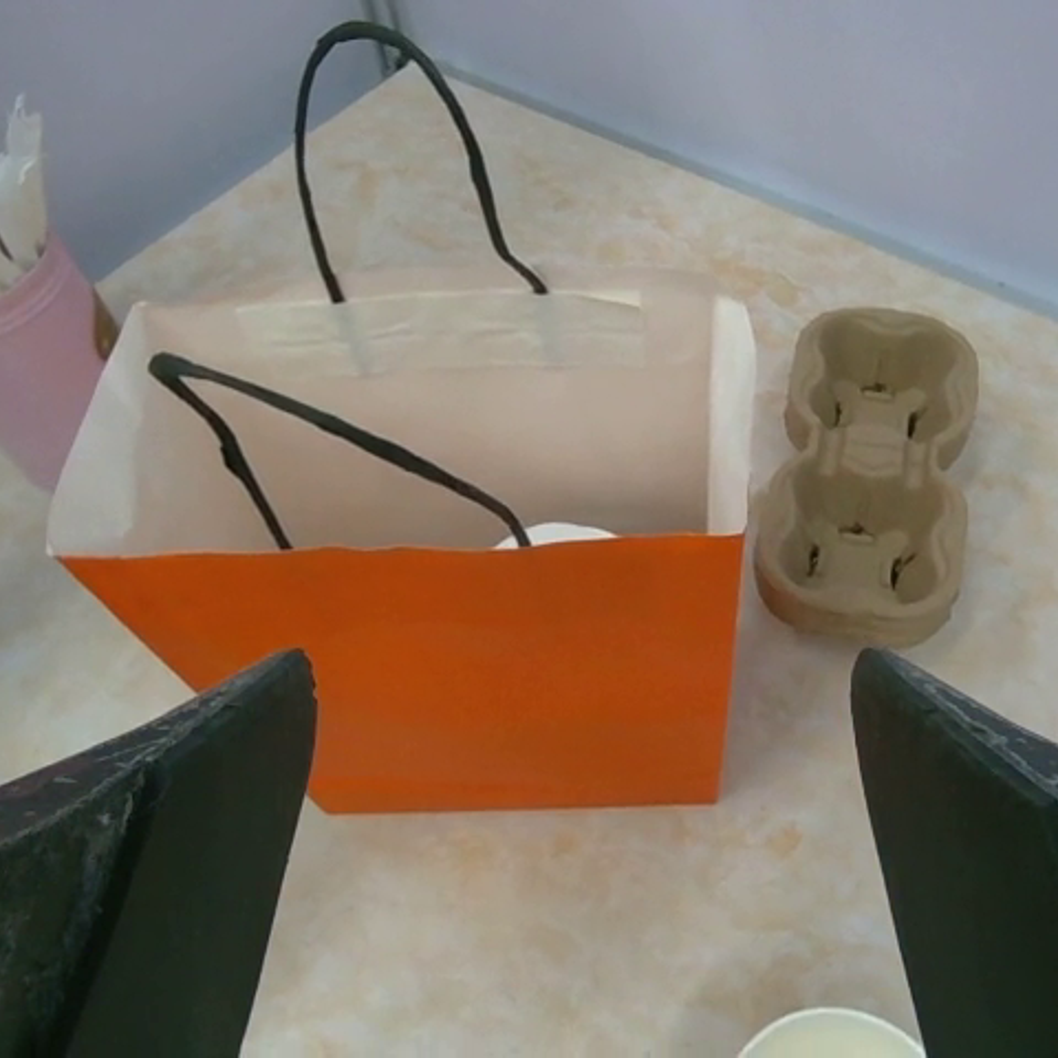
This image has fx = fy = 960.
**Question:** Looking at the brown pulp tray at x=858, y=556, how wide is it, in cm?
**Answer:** Width-wise, the brown pulp tray at x=858, y=556 comes in at 9.0 centimetres.

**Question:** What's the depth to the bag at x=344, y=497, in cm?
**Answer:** The z-distance from the camera to the bag at x=344, y=497 is 42.9 centimetres.

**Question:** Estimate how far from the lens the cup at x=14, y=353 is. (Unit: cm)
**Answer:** The cup at x=14, y=353 lies at roughly 54.7 centimetres from the camera.

